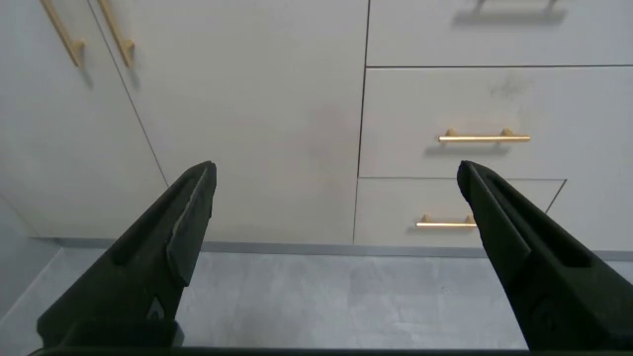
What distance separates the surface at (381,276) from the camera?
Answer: 76.9 centimetres.
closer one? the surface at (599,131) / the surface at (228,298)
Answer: The surface at (599,131).
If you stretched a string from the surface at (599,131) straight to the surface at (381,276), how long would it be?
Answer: 50.5 centimetres.
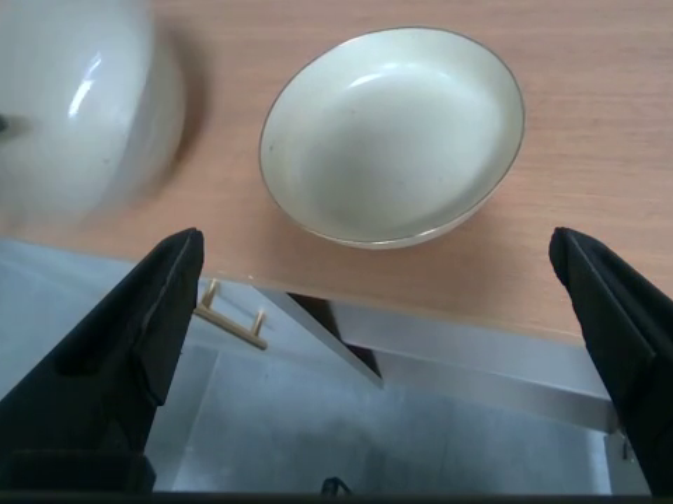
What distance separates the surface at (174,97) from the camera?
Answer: 28.6 centimetres.
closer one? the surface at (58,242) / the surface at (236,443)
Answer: The surface at (58,242).
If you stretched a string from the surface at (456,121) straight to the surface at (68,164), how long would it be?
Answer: 26.3 centimetres.
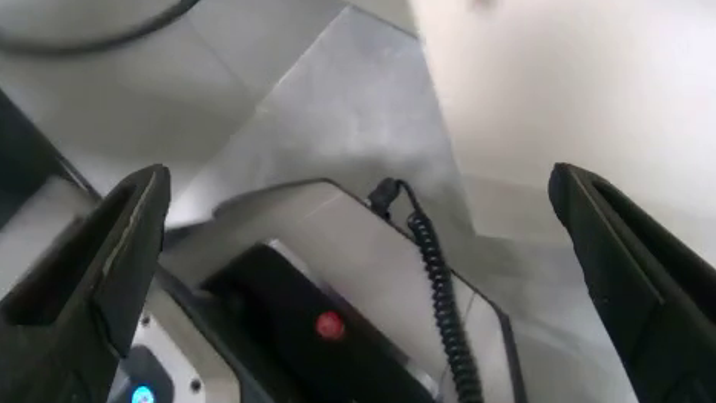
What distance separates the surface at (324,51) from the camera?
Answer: 94.6 centimetres.
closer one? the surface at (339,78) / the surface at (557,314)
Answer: The surface at (557,314).
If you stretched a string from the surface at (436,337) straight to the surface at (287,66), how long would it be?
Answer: 57.0 centimetres.
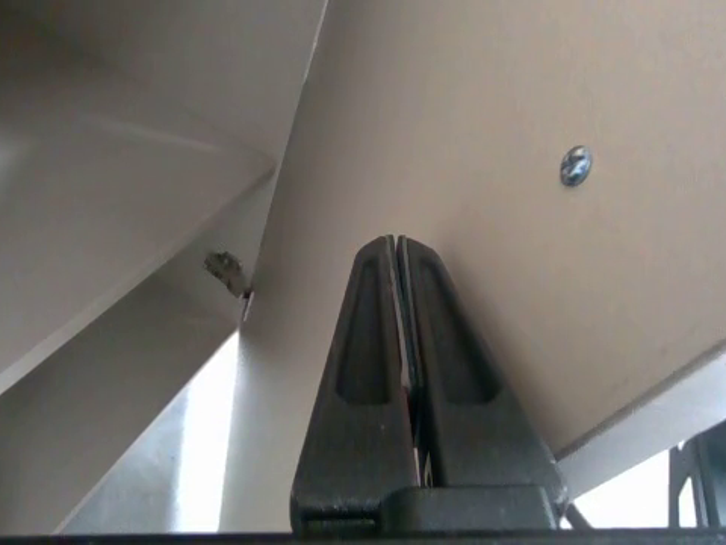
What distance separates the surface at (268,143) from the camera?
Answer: 45.6 centimetres.
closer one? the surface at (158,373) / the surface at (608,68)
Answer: The surface at (608,68).
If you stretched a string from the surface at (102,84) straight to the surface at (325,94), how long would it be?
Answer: 26.9 centimetres.
